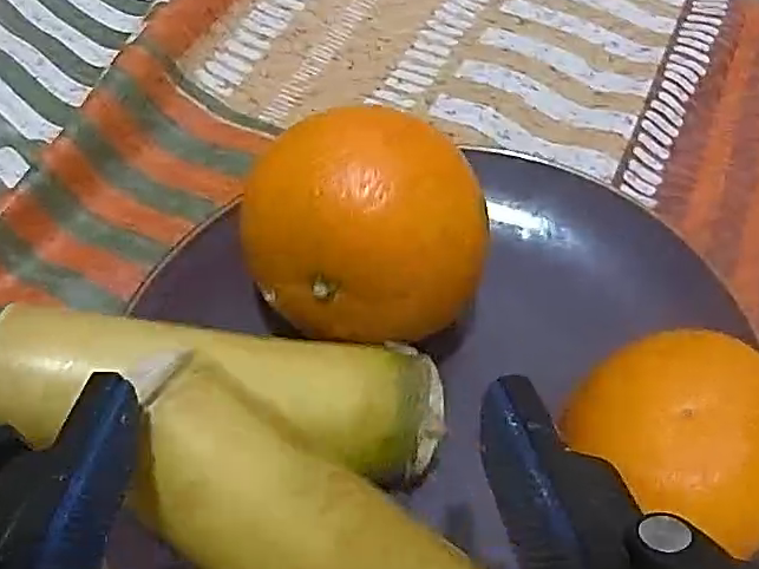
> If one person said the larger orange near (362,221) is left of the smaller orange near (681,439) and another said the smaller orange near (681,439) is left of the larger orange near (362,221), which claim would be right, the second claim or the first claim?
The first claim.
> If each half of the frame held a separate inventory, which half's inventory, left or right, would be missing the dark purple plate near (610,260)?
Left.
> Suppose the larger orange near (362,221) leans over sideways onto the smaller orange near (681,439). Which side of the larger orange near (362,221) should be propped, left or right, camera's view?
Right.
